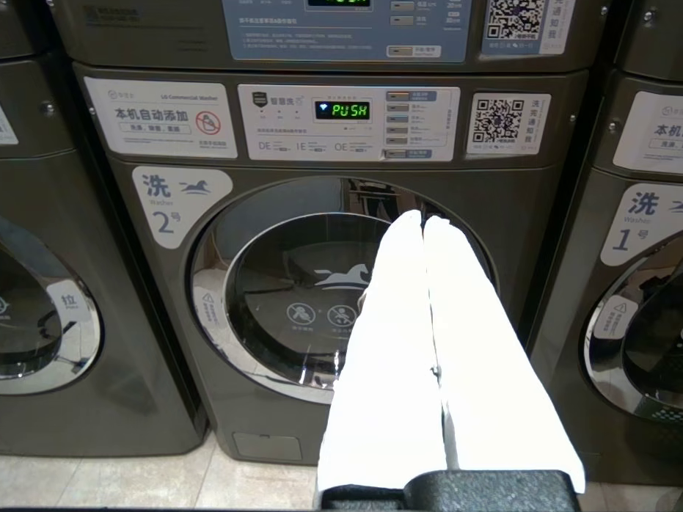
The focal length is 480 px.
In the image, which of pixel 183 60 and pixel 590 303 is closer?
pixel 183 60

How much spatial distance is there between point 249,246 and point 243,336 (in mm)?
219

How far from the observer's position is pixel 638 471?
3.590ft

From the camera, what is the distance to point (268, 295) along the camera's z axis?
876 millimetres

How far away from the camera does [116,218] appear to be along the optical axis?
2.757 ft

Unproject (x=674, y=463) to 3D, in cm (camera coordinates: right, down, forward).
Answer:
(77.2, 48.2, 105.4)

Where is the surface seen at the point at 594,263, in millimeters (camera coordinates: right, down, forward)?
(404, 12, 745)

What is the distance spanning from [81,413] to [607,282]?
1.15 m

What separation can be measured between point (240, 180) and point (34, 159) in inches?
12.00

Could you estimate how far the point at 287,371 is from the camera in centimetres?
99.1

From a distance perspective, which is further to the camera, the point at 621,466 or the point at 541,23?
the point at 621,466

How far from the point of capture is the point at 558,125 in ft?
2.07

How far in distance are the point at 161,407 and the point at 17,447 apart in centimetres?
45.3

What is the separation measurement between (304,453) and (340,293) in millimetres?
547

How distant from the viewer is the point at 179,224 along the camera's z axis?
0.78 metres

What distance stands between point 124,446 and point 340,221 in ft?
2.95

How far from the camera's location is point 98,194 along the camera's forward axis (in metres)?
0.80

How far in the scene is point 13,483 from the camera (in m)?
1.26

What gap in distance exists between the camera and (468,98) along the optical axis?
1.997 ft

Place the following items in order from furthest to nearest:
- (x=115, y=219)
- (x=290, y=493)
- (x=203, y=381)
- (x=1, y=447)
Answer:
(x=1, y=447) > (x=290, y=493) > (x=203, y=381) > (x=115, y=219)

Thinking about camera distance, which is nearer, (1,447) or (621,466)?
(621,466)

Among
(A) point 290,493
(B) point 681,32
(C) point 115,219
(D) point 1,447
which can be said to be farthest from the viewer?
(D) point 1,447

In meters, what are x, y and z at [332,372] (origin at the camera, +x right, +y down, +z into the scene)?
(-0.016, 0.235, 0.984)
